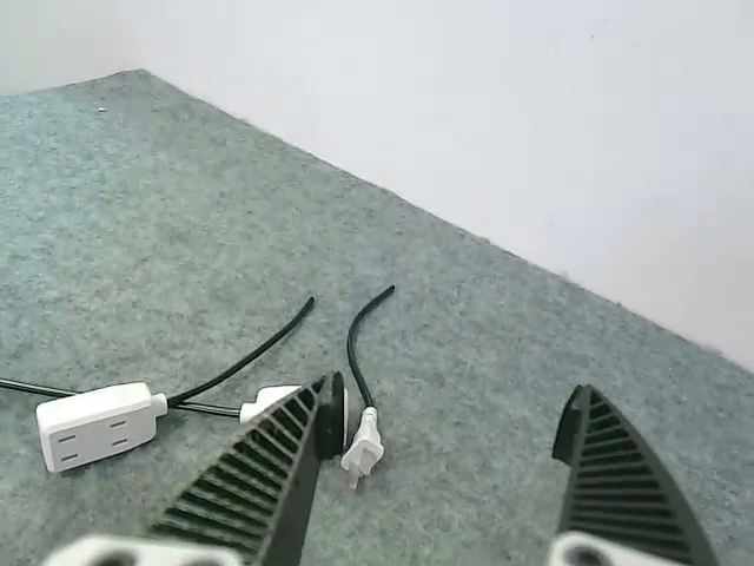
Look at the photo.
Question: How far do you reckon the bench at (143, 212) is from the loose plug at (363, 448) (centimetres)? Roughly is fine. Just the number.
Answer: 27

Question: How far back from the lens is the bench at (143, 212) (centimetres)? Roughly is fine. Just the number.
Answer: 42

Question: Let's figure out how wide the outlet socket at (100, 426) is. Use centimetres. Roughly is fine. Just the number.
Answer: 3

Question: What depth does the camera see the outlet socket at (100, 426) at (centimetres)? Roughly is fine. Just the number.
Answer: 26

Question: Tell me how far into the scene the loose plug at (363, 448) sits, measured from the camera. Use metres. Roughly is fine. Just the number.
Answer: 0.28

